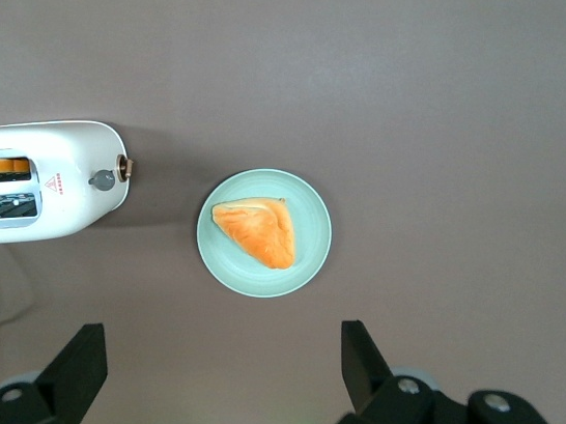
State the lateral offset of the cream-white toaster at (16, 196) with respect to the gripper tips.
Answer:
I'd say 26.4 centimetres to the left.
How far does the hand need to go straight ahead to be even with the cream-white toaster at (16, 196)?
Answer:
30.4 centimetres or so.
